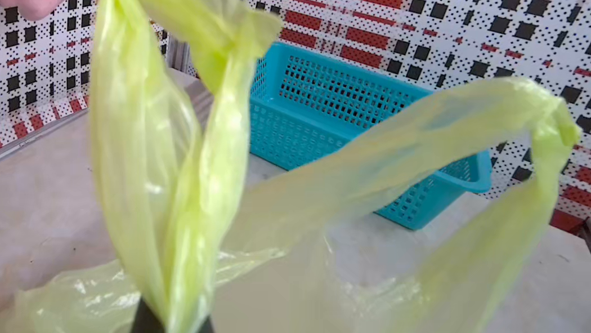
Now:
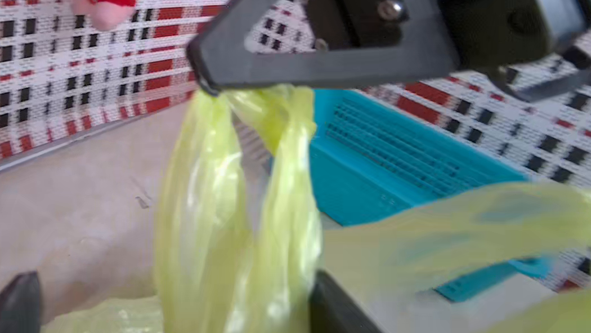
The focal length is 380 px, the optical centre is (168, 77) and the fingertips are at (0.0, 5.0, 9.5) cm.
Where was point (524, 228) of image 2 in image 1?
[462, 128]
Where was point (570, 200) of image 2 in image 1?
[501, 92]
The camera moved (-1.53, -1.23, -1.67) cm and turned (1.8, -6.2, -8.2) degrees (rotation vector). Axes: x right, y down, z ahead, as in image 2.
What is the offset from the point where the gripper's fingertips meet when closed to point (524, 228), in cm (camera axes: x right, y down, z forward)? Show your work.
In image 1: (462, 128)
Lens distortion: small, but non-square pixels can throw off triangulation
Depth by eye ≈ 13.0 cm
Right of the camera ≈ 12.2 cm
Down from the camera ≈ 4.9 cm
From the fingertips = (right, down, depth) - fingertips = (12.2, 4.9, 13.0) - (0.0, 5.0, 9.5) = (12.2, -0.1, 3.5) cm
Between the fingers? no
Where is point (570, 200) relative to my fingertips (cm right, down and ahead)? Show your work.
In image 1: (501, 92)
Lens distortion: small, but non-square pixels can throw off triangulation
Depth by eye ≈ 12.8 cm
Right of the camera ≈ 13.6 cm
Down from the camera ≈ 3.9 cm
From the fingertips = (right, down, depth) - fingertips = (13.6, 3.9, 12.8) - (0.0, 5.0, 9.5) = (13.6, -1.1, 3.3) cm
Between the fingers? no
